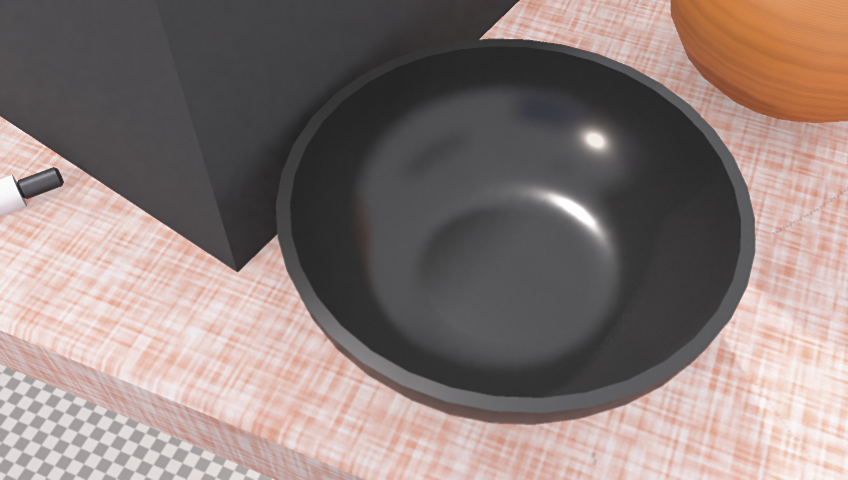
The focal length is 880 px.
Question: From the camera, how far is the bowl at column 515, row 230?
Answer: Around 22.4 cm.

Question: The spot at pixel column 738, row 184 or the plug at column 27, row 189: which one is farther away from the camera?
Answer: The plug at column 27, row 189.

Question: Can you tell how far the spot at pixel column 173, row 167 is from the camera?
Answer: Around 20.1 cm.

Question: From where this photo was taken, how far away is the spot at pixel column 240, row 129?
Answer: Around 19.3 cm.

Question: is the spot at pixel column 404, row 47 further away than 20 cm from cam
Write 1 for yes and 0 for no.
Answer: 1

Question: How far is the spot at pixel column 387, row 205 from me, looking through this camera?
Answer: Around 22.4 cm.

